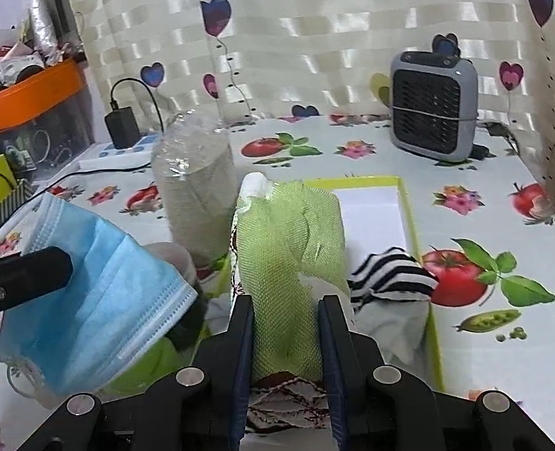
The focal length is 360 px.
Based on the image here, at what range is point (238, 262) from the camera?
5.36 inches

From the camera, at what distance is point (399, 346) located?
20.1 cm

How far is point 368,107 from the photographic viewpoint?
57.1 centimetres

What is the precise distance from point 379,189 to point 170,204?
0.685ft

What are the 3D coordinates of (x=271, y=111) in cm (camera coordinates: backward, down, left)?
(-62.0, -20.3, 1.1)

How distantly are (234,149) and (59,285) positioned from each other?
17.77 inches

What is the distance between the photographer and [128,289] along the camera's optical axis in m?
0.15

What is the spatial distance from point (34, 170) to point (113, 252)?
660 millimetres

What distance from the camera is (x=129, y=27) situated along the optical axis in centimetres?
54.3

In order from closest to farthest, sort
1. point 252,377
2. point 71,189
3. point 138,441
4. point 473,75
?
1. point 138,441
2. point 252,377
3. point 473,75
4. point 71,189

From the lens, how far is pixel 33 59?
559 mm

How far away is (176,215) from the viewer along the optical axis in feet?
1.02

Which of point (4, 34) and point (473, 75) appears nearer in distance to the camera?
point (473, 75)

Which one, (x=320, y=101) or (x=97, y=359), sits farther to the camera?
(x=320, y=101)

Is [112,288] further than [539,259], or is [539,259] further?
[539,259]

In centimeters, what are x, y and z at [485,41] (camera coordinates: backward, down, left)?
(-43.8, -28.2, -32.1)

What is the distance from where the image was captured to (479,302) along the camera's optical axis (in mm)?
250

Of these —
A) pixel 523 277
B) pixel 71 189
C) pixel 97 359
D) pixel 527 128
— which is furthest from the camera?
pixel 71 189

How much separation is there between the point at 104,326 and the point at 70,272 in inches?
1.13

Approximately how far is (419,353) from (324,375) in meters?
0.15

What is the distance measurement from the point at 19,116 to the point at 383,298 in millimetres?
694

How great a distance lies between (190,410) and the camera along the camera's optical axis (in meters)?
0.07

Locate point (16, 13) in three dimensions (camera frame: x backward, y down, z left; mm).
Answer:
(-588, -509, 640)
